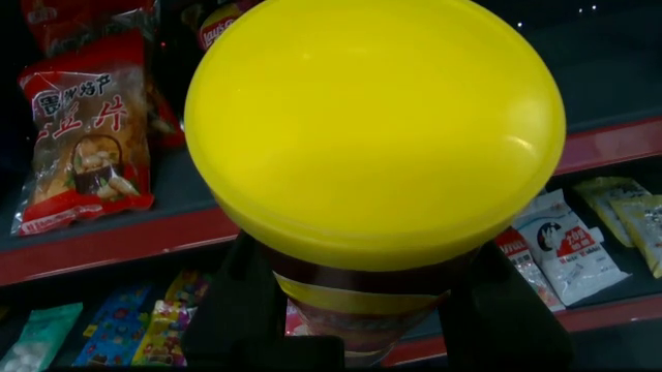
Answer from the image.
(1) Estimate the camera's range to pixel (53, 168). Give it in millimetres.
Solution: roughly 385mm
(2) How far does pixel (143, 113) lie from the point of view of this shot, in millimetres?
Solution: roughly 438mm
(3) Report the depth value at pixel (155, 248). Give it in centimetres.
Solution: roughly 35.5cm
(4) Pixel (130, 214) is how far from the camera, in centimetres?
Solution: roughly 36.8cm
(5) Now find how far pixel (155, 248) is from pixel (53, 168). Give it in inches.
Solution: roughly 6.5in
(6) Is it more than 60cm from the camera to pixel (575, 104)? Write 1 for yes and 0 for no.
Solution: 0
